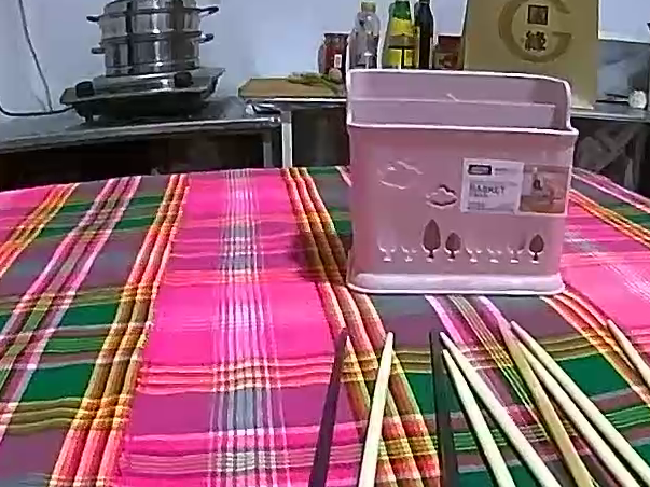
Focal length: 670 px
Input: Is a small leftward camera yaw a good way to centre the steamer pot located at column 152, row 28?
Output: yes
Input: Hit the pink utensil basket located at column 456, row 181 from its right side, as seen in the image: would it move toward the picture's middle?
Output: yes
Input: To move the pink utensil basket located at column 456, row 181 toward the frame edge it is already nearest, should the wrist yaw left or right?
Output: left
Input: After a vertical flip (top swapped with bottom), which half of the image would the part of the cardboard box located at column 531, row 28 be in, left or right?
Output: right
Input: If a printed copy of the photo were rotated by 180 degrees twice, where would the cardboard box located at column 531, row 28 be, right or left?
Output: right
